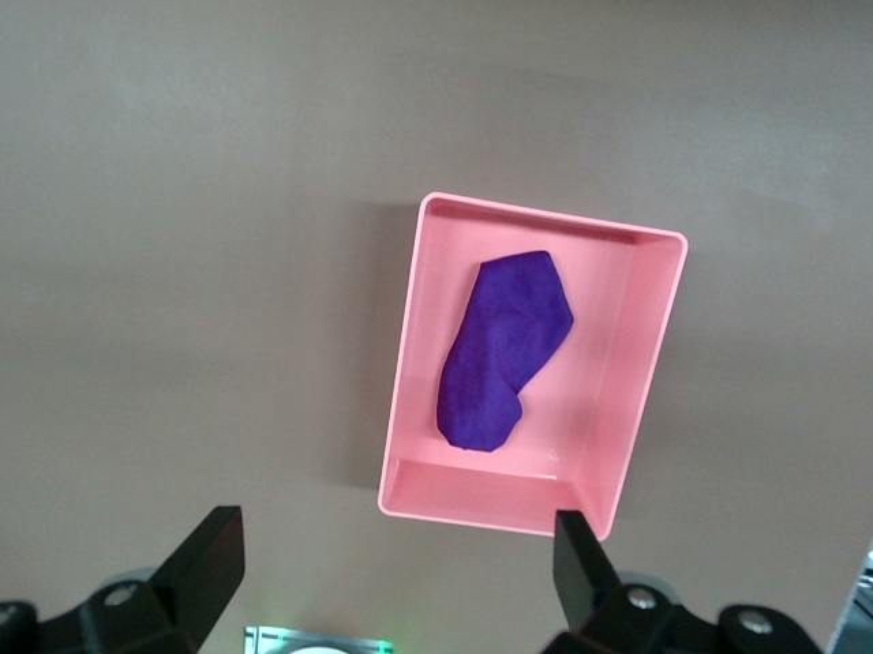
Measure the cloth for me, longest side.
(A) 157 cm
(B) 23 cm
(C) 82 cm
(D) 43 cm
B
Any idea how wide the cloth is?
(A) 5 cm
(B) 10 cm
B
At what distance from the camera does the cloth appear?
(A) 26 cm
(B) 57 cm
B
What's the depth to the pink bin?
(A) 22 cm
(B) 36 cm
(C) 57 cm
C
